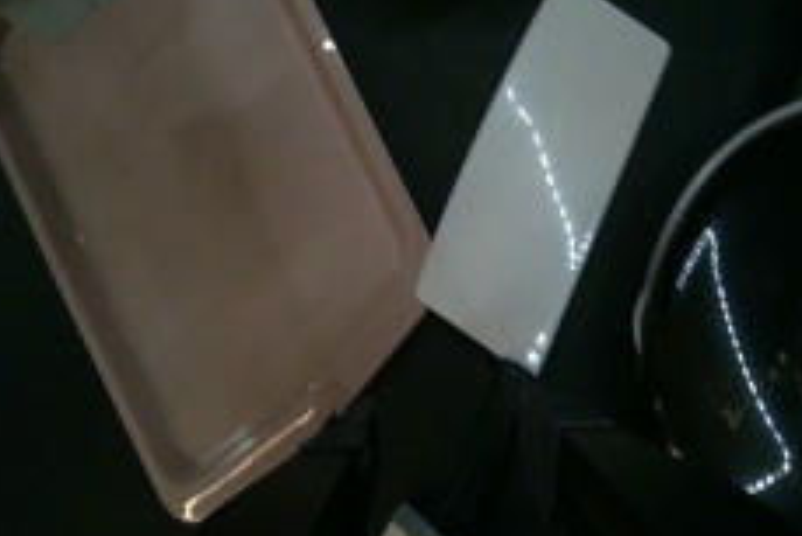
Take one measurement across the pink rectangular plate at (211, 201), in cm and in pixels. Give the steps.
Actual size: about 16.4 cm
Edge pixels: (54, 271), (366, 119)
Apparent size = sqrt((366 - 54)^2 + (271 - 119)^2) = 347 px
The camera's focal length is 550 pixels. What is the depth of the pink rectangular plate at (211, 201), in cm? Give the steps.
Distance = focal length * actual size / apparent size = 550 * 16.4 / 347 = 26.0 cm
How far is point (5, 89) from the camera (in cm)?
27.6
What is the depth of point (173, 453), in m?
0.259
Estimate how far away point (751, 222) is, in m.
0.177
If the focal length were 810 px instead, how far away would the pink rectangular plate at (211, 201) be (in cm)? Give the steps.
Distance = focal length * actual size / apparent size = 810 * 16.4 / 347 = 38.3 cm
